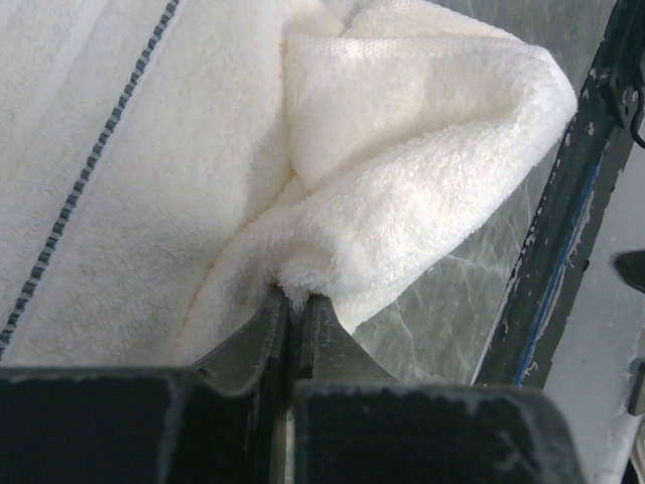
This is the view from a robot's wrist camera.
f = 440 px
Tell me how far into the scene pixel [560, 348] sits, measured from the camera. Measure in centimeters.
It's 37.5 centimeters away.
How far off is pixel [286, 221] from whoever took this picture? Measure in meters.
0.133 meters from the camera.
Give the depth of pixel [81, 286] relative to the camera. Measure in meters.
Approximately 0.129 meters.
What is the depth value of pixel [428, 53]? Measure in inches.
I'd say 5.4 inches.
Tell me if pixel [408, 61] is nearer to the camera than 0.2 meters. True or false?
True
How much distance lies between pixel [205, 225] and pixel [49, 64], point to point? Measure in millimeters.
About 64 millimeters, straight-line.
